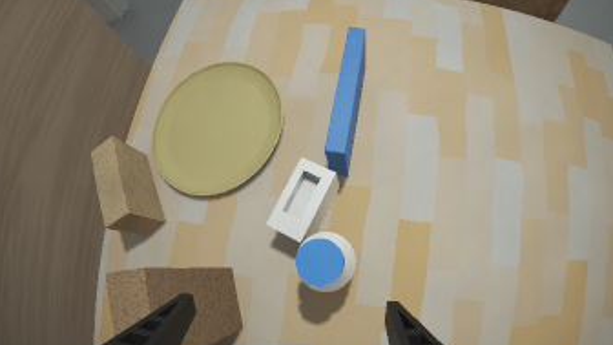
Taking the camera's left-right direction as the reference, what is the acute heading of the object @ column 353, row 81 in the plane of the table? approx. 79°
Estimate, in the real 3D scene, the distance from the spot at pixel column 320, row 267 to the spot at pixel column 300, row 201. approx. 10.5 cm
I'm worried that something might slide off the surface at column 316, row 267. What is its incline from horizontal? approx. 0°
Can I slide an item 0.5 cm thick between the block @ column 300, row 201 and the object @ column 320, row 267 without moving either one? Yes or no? yes
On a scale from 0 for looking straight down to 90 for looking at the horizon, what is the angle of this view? approx. 18°
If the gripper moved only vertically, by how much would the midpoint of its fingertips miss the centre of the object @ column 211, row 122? approx. 21.7 cm
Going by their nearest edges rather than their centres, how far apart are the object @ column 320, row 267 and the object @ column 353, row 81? approx. 6.5 cm
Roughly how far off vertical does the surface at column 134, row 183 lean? approx. 0°
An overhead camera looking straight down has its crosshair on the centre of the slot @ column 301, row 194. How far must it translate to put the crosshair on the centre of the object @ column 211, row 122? approx. 14.8 cm
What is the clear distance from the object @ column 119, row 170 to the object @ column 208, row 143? approx. 1.6 cm
